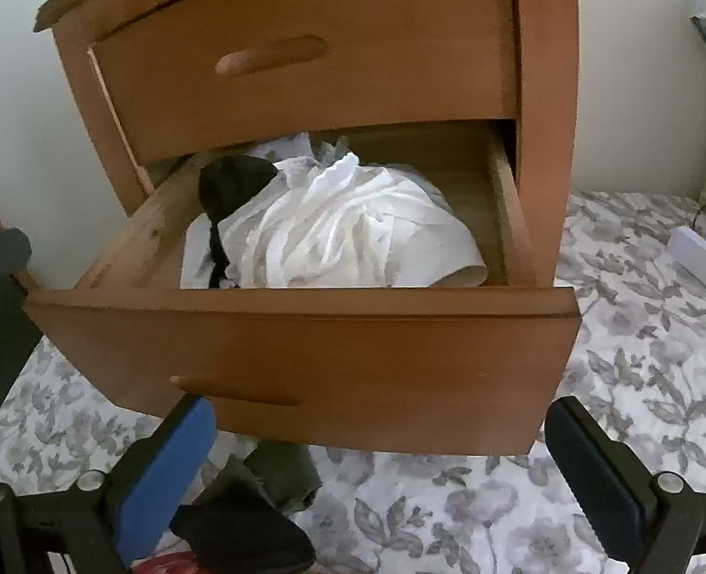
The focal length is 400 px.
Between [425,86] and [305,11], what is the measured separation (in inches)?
4.31

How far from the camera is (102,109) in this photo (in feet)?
1.05

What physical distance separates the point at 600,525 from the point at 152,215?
43.6 cm

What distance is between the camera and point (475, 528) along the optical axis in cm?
30.3

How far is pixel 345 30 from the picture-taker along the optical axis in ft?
0.82

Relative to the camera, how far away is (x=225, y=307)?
0.596ft

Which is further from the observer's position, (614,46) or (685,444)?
(614,46)

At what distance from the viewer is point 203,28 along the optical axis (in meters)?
0.26

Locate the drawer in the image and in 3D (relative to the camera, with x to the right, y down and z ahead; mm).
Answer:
(304, 348), at (-23, 29, 186)

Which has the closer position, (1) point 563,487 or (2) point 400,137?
(1) point 563,487

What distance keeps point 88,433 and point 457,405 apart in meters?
0.53

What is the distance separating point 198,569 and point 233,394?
14.4 cm

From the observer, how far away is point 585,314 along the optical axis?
44.1cm

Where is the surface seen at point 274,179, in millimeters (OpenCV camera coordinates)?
(-64, -86, 309)

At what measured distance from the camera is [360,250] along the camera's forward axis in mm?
269

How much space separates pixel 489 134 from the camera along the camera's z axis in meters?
0.35

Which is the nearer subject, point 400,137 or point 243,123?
point 243,123

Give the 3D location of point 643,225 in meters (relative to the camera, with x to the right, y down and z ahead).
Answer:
(0.483, -0.102, 0.527)
